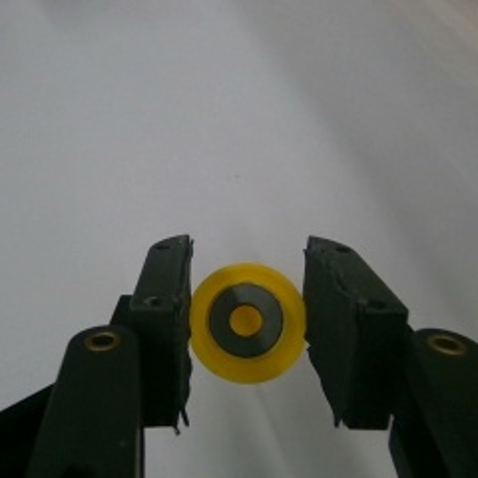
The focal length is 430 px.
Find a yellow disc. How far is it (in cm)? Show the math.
Location: (255, 369)
Edges: (242, 263), (252, 380)
Apparent size = √((252 − 242)² + (380 − 263)²) = 117 px
True size ≈ 2.3 cm
Depth = focal length × true size / apparent size = 430 × 2.3 / 117 = 8.5 cm
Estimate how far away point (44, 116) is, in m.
0.216
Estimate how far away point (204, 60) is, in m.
0.222
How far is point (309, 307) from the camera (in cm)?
9.1
